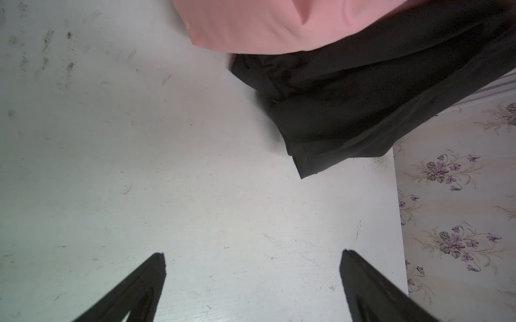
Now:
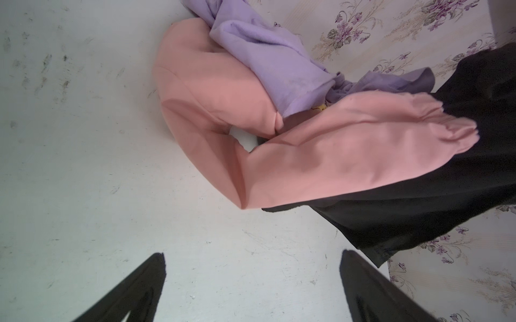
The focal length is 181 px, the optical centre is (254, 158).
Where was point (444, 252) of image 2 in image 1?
[470, 259]
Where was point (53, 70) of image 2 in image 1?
[55, 49]
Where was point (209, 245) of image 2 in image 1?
[227, 250]
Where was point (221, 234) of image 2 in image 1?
[240, 238]
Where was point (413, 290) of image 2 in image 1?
[431, 295]
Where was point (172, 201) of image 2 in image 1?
[188, 202]
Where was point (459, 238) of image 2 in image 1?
[490, 246]
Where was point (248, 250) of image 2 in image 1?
[267, 255]
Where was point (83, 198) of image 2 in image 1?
[92, 200]
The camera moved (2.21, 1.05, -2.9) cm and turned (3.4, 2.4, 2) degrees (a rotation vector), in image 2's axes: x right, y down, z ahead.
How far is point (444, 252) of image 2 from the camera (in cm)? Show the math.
Same point in image 1: (470, 259)
Lens distortion: small, but non-square pixels can throw off triangulation
Depth: about 55.5 cm
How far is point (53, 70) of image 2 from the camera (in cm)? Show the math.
Same point in image 1: (55, 49)
Lens distortion: small, but non-square pixels can throw off triangulation
Depth: about 18.2 cm
